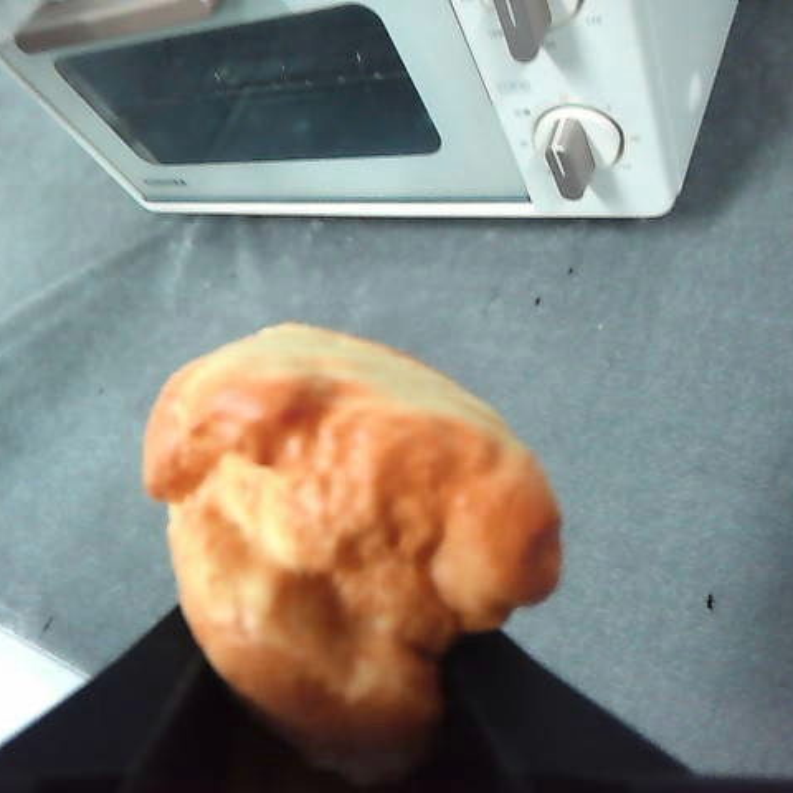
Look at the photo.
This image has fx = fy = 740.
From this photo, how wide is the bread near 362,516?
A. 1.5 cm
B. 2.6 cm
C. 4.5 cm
C
